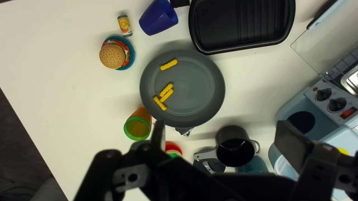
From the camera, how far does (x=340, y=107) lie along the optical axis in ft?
1.553

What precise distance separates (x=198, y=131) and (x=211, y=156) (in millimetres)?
102

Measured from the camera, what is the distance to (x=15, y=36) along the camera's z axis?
23.64 inches

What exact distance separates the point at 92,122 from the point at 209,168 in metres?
0.444

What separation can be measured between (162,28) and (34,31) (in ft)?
1.262

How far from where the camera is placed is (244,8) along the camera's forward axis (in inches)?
20.74

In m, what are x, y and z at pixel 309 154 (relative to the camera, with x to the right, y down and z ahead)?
(0.067, 0.028, 0.105)

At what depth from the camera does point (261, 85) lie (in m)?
0.618

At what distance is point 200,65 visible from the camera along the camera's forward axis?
592mm

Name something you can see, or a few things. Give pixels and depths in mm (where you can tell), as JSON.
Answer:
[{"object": "teal plate", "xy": [132, 56], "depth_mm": 591}, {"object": "can", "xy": [124, 25], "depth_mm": 543}, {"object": "blue cup", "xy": [155, 18], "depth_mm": 490}, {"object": "wire rack", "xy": [342, 64]}, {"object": "black tray", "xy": [243, 24], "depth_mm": 544}, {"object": "burger", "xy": [112, 56], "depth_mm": 541}]

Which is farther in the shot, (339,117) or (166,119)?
(166,119)

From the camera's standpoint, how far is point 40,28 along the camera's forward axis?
58.6 cm

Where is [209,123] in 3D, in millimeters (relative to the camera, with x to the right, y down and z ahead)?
(98, 76, 688)

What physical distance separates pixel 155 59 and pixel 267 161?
1.779ft

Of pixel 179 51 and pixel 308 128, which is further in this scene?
pixel 308 128

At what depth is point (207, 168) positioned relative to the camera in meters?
0.731

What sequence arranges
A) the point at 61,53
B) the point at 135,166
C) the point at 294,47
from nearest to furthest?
1. the point at 135,166
2. the point at 294,47
3. the point at 61,53

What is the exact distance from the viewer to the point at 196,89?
24.77 inches
